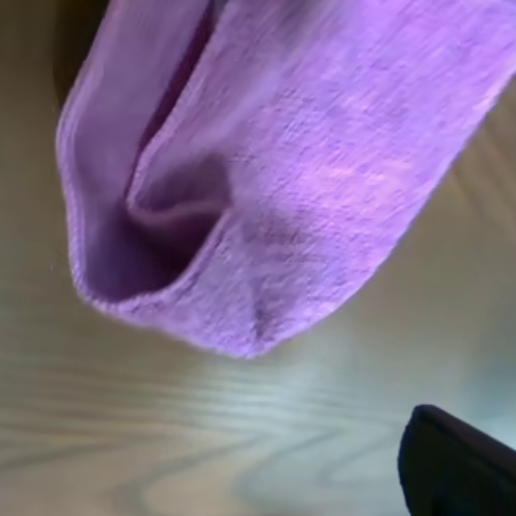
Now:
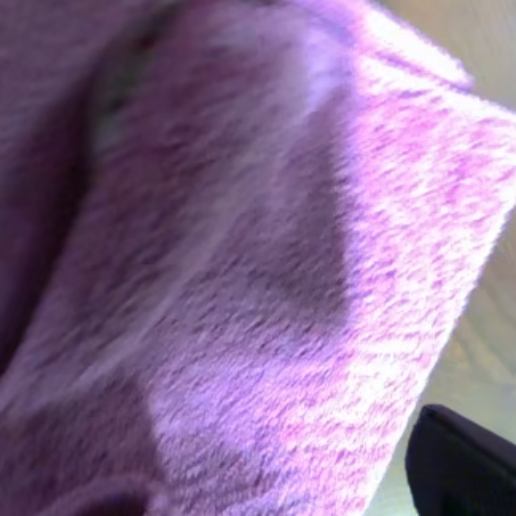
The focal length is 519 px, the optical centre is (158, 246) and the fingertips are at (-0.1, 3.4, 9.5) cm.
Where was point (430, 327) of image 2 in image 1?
[431, 153]
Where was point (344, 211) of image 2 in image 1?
[375, 62]
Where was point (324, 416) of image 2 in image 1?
[346, 206]
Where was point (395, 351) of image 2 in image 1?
[401, 168]
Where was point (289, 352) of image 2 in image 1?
[323, 155]
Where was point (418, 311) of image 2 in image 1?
[422, 140]
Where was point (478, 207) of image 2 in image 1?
[484, 68]
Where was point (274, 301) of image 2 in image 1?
[317, 118]
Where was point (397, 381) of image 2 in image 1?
[402, 190]
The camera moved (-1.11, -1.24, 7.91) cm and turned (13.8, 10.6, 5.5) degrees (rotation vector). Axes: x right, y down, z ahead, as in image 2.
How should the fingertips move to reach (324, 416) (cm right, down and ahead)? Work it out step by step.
Match in image 1: (346, 206)
Lens distortion: small
With the camera's turn undone = (346, 206) rotated by (-13.8, -10.6, -5.5) degrees = (245, 318)
Disparity in y = 318 − 416 = -98 px
Pixels from centre = 318 − 246 = 72 px
Depth = (focal length × move down − pixels from centre × move ahead) ÷ disparity = (519 × (-1.24) − 72 × 7.91) ÷ (-98) = (-643.56 − 569.52) ÷ (-98) = -1213.08 ÷ (-98) = 12.4 cm
Right of the camera = (x − centre x) × depth ÷ focal length = (324 − 158) × 12.4 ÷ 519 = 4.0 cm
Down from the camera = (y − centre y) × depth ÷ focal length = (416 − 246) × 12.4 ÷ 519 = 4.1 cm
From the fingertips = (right, down, depth) − fingertips = (4.0, 4.1, 12.4) − (-0.1, 3.4, 9.5) = (4.1, 0.7, 2.9) cm
Between the fingers? no
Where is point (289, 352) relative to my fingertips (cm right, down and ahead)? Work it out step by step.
Match in image 1: (323, 155)
Lens distortion: small
With the camera's turn undone = (323, 155) rotated by (-13.8, -10.6, -5.5) degrees = (217, 272)
Disparity in y = 272 − 352 = -80 px
Pixels from centre = 272 − 246 = 26 px
Depth = (focal length × move down − pixels from centre × move ahead) ÷ disparity = (519 × (-1.24) − 26 × 7.91) ÷ (-80) = (-643.56 − 205.66) ÷ (-80) = -849.22 ÷ (-80) = 10.6 cm
Right of the camera = (x − centre x) × depth ÷ focal length = (289 − 158) × 10.6 ÷ 519 = 2.7 cm
Down from the camera = (y − centre y) × depth ÷ focal length = (352 − 246) × 10.6 ÷ 519 = 2.2 cm
From the fingertips = (right, down, depth) − fingertips = (2.7, 2.2, 10.6) − (-0.1, 3.4, 9.5) = (2.8, -1.2, 1.1) cm
Between the fingers? maybe
